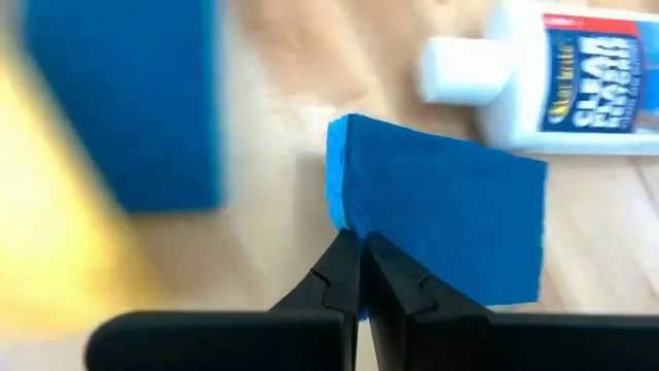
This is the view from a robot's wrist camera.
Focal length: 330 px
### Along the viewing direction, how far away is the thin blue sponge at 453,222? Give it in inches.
5.0 inches.

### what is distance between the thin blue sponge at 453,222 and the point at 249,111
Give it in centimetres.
9.2 centimetres.

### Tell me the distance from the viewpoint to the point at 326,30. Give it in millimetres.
147 millimetres.

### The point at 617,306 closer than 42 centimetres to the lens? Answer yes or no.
Yes.

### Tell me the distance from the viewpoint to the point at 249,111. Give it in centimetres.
13.8 centimetres.

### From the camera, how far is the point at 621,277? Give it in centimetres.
17.5 centimetres.

